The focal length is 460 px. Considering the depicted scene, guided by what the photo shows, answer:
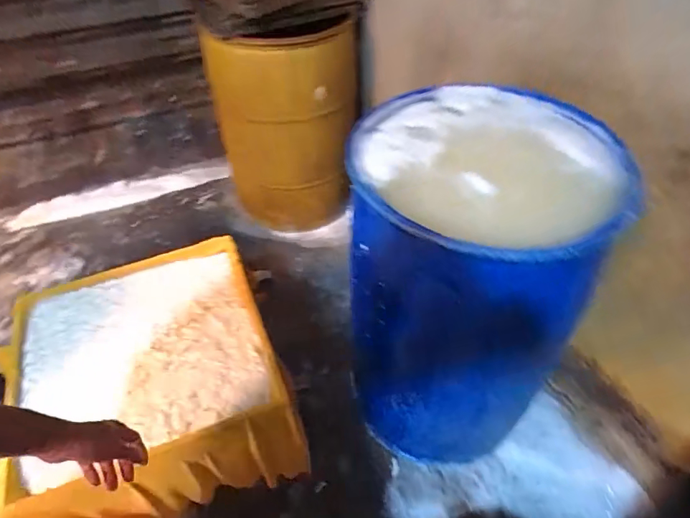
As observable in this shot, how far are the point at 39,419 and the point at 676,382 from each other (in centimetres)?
124.4

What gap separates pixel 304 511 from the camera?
131.4 centimetres

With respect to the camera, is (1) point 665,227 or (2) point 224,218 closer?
(1) point 665,227

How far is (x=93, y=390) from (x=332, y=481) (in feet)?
2.35

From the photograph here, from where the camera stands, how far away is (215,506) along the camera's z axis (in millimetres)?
1302

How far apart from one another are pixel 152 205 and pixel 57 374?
137.8cm

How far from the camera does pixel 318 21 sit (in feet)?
4.81

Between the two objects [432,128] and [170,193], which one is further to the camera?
[170,193]

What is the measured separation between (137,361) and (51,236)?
141.5cm

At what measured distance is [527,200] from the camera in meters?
0.88

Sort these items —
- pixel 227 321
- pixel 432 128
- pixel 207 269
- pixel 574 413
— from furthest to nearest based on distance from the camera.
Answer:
1. pixel 574 413
2. pixel 207 269
3. pixel 227 321
4. pixel 432 128

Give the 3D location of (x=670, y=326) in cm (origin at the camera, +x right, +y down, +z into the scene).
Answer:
(75.9, 15.6, 105.9)

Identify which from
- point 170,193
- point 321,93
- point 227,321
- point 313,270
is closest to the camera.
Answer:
point 227,321

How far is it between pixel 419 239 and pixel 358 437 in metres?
0.86

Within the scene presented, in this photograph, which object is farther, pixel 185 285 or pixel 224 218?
pixel 224 218

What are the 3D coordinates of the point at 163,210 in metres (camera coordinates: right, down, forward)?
(-0.895, -0.238, 2.239)

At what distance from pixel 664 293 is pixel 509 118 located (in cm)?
54.5

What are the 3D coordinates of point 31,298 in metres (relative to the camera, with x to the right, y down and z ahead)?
(-0.821, 0.104, 1.194)

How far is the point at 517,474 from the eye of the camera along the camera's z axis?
144.8 cm

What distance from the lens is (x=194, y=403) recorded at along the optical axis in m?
0.98

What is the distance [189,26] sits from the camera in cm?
252.7

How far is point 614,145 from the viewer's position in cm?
100.7

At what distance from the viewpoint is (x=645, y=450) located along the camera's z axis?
121.4 cm
